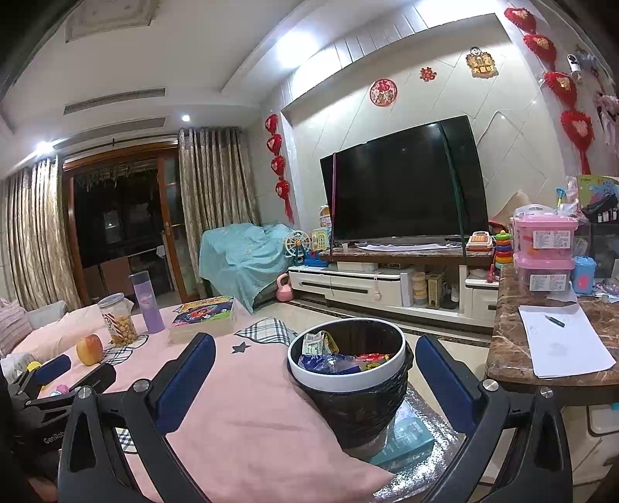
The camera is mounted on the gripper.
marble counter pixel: <511, 344>
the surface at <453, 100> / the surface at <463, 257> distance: 1.0 metres
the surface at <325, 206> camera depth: 2.2 metres
